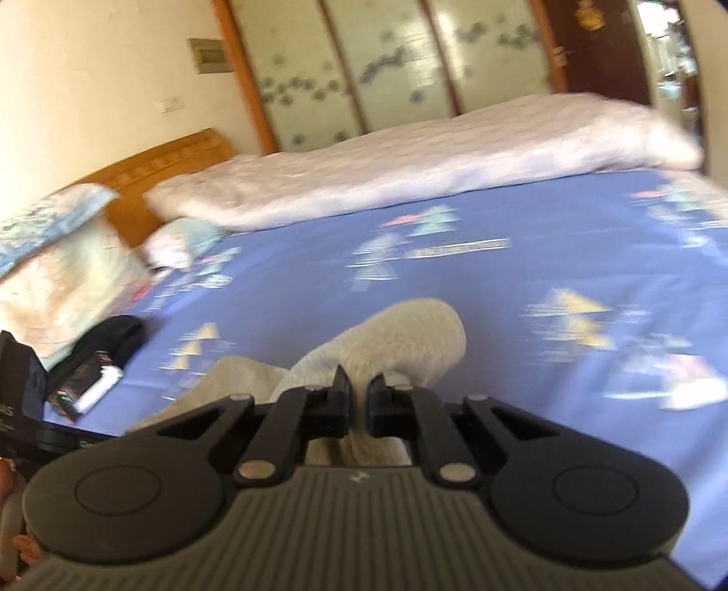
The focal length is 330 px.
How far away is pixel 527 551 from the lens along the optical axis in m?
0.035

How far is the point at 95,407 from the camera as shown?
508 mm

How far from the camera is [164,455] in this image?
55mm

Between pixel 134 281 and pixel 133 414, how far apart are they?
0.556 metres

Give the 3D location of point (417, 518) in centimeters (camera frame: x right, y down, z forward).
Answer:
(1.0, 3.6, 4.5)

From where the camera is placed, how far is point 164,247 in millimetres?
1056

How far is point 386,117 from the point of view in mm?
2084

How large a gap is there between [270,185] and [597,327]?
53.10 inches

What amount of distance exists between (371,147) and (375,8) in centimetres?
124.6

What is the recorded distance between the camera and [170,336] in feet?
2.198

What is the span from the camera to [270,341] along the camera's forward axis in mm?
530

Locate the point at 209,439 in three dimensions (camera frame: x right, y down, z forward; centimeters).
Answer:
(-3.2, 3.2, 6.5)

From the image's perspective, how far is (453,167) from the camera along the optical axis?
0.805m

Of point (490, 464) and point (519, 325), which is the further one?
point (519, 325)

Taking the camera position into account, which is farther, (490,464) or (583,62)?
(583,62)

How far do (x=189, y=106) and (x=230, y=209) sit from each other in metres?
1.103

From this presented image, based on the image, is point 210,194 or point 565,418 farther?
point 210,194
